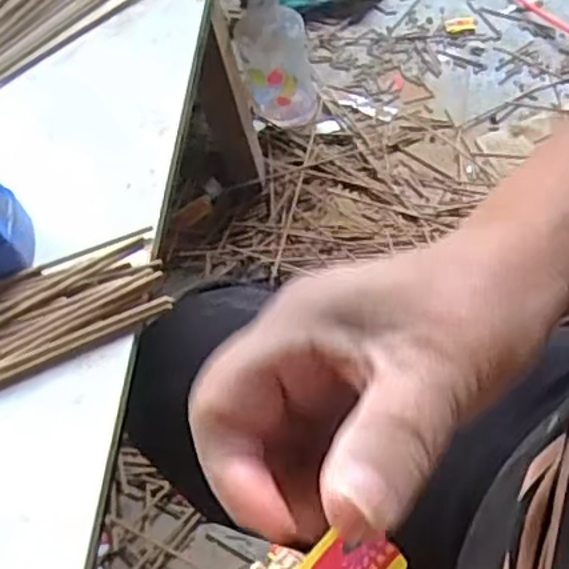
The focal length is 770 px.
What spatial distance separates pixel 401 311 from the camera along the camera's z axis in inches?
8.05

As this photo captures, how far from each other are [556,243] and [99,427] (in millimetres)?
266

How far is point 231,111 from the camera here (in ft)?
2.990

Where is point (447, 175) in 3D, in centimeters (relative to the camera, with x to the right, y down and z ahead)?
(21.7, -14.7, 100.2)

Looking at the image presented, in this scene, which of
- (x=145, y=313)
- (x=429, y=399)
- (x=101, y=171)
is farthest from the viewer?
(x=101, y=171)

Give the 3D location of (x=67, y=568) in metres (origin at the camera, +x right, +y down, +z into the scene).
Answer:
(-0.100, 0.131, 0.377)

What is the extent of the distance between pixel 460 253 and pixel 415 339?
0.106ft

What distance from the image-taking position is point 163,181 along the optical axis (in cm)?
50.2

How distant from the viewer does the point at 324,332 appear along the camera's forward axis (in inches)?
8.09

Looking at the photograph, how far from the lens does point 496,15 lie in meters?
1.136

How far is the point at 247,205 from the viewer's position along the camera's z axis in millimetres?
998

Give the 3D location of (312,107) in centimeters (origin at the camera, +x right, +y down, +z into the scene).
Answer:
(4.2, -25.7, 109.2)

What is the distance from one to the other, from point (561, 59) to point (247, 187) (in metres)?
0.499

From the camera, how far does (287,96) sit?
3.391 feet

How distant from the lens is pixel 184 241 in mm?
971

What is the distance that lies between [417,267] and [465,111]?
2.925 feet

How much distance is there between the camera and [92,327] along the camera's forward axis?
1.430ft

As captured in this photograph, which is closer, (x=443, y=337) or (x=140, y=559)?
(x=443, y=337)

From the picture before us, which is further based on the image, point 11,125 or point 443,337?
point 11,125

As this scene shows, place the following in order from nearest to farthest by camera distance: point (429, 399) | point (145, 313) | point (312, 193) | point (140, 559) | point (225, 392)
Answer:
point (429, 399) < point (225, 392) < point (145, 313) < point (140, 559) < point (312, 193)
